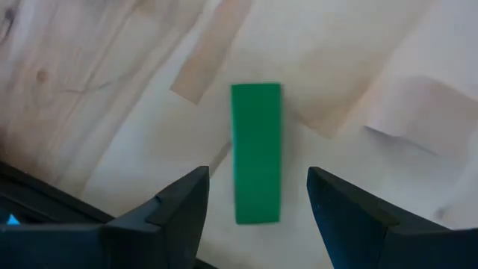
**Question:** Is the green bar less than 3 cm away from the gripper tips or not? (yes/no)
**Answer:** Yes

